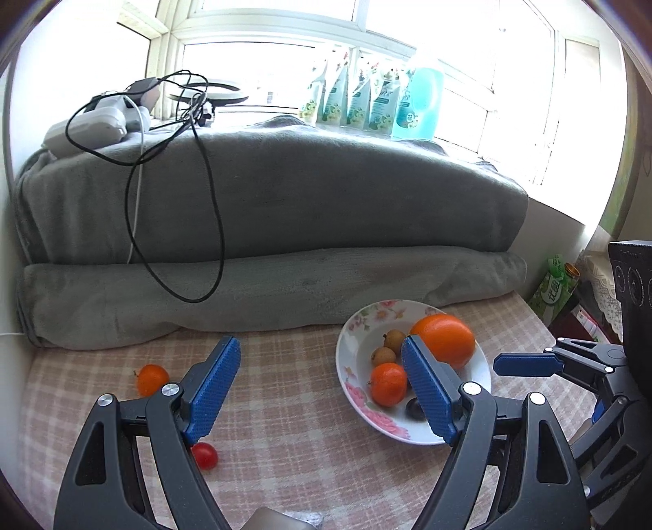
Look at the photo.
Distance between the loose cherry tomato located at x=204, y=456 and the bottle located at x=422, y=102 please
Best guess: 76.0 cm.

Can you tell if the bottle located at x=422, y=102 is more than 20 cm away from the camera?
yes

So how far away from us is the grey blanket-covered couch located at x=265, y=212 in this picture?
Roughly 24.7 cm.

Is the floral white plate located at x=352, y=350 out past 50 cm from the camera?
no

